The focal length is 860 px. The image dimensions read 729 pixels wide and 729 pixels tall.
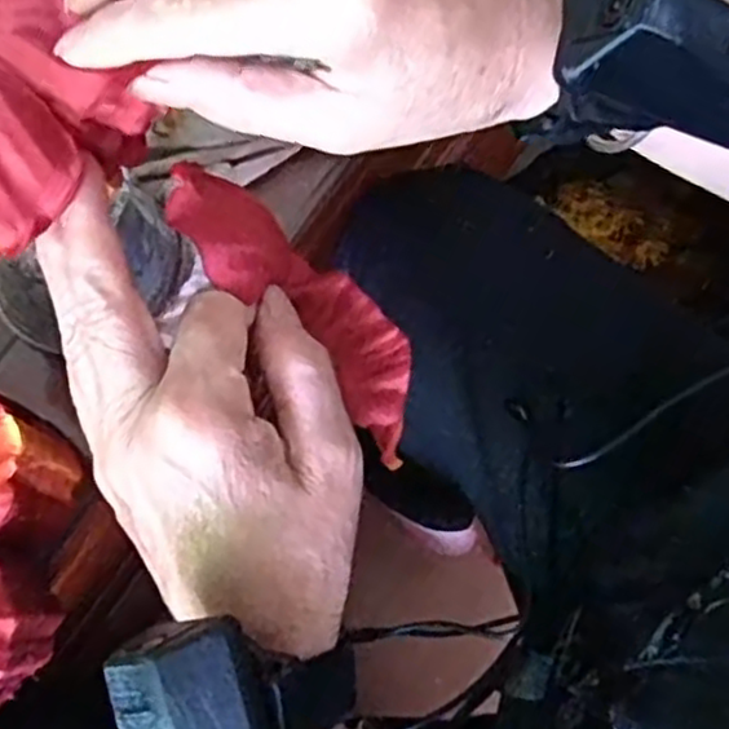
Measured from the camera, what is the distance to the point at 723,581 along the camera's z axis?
252 millimetres

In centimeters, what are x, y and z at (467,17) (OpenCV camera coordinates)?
(2.6, -9.0, 22.1)

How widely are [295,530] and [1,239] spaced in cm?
12.2

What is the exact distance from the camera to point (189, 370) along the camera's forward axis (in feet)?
0.792

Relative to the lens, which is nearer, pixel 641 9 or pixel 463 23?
pixel 641 9

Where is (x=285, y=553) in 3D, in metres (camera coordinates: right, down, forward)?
(-0.023, 0.053, 0.244)

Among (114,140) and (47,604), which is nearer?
(114,140)

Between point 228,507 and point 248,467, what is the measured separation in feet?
0.040

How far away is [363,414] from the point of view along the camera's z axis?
29.9cm

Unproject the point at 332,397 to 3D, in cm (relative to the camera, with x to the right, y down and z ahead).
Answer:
(-1.0, 1.0, 26.3)

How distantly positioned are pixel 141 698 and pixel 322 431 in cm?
8.9

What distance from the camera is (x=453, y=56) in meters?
0.223

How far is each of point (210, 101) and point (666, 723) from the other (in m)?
0.217

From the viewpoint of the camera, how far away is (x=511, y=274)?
1.483 ft

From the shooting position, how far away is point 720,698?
0.224 m

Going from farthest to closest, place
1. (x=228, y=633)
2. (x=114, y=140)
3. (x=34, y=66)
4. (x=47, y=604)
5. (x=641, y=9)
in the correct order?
1. (x=47, y=604)
2. (x=114, y=140)
3. (x=34, y=66)
4. (x=228, y=633)
5. (x=641, y=9)

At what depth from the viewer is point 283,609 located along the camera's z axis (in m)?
0.245

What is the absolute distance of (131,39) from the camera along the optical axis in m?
0.220

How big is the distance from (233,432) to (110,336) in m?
0.046

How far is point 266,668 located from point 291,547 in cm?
3.3

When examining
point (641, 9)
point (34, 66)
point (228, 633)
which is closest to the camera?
point (641, 9)

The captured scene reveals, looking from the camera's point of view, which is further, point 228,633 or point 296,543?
point 296,543

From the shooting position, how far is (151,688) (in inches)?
8.11
